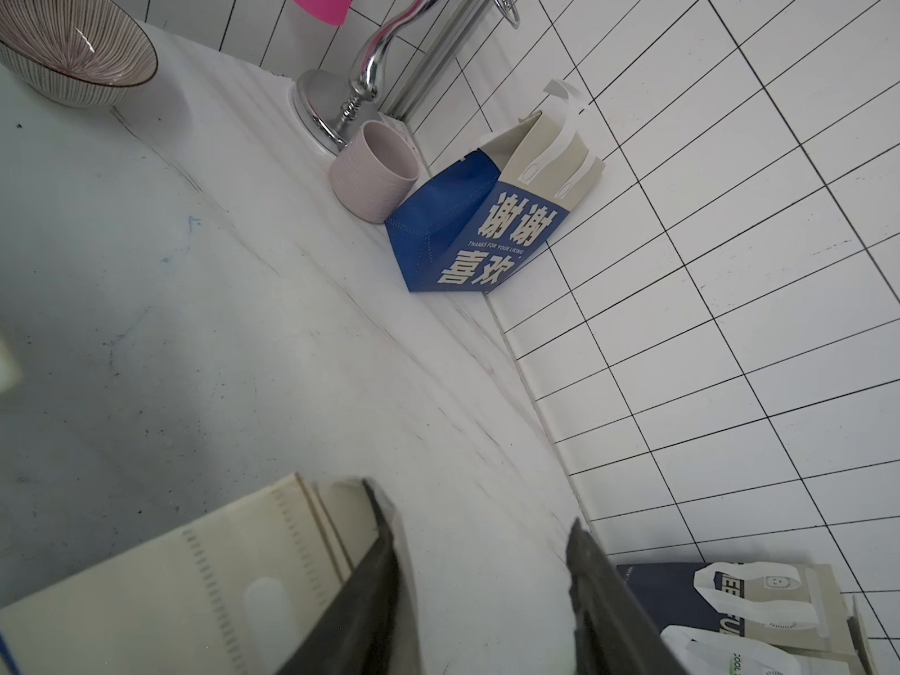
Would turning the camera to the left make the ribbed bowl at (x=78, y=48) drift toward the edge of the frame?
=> no
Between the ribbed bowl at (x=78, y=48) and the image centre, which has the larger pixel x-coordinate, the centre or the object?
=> the centre
